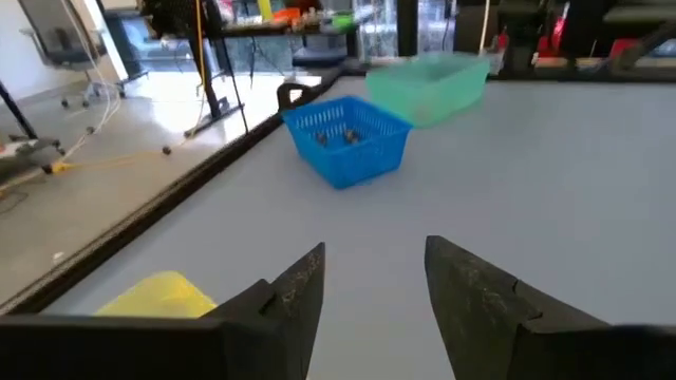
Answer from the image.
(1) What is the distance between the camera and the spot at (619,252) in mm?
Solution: 278 mm
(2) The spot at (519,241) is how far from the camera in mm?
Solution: 301 mm
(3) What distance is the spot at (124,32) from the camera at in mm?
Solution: 3682 mm
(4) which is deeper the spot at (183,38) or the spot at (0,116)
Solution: the spot at (0,116)
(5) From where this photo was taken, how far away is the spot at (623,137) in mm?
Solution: 425 mm
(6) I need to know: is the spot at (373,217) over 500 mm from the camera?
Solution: no
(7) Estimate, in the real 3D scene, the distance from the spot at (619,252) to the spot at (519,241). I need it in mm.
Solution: 75 mm
